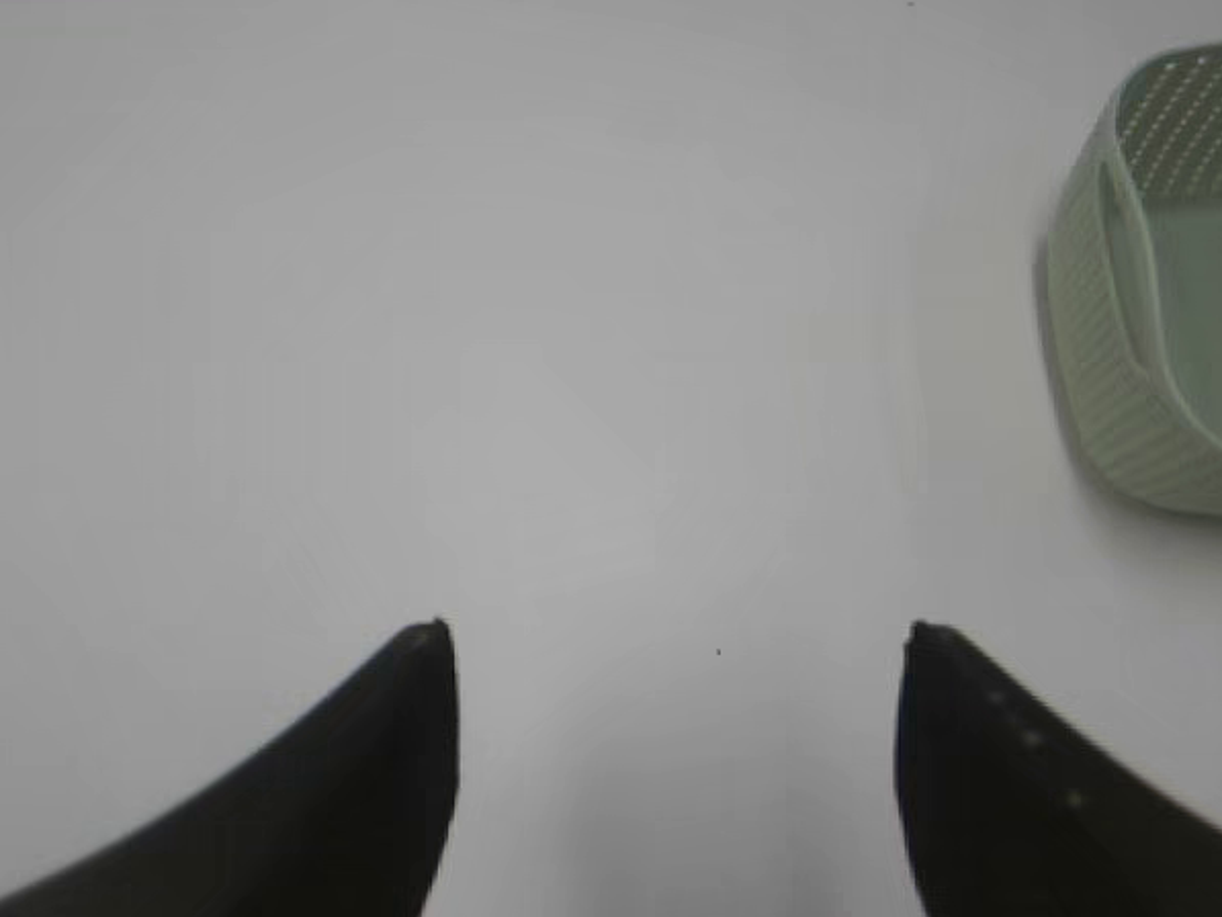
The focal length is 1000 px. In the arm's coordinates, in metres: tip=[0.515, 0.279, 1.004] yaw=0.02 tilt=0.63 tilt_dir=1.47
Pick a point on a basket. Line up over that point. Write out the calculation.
Basket: pixel (1180, 234)
Spot straight below the gripper: (606, 706)
Gap right in the picture ≈ 0.226 m
Gap up in the picture ≈ 0.187 m
Picture right, in the arm's axes = (cos(yaw), sin(yaw)) = (cos(0.02), sin(0.02)) = (1.000, 0.020)
Picture up, in the arm's axes = (-sin(yaw), cos(yaw)) = (-0.020, 1.000)
Move = gap right · picture right + gap up · picture up = 0.226 · (1.000, 0.020) + 0.187 · (-0.020, 1.000) = (0.222, 0.192) m
Goal = tip + move = (0.515, 0.279) + (0.222, 0.192) = (0.737, 0.471) m
Length of the move = √(0.222² + 0.192²) = 0.294 m
Lined up before the move (within 0.02 m)? 0.294 ≥ 0.02, so no
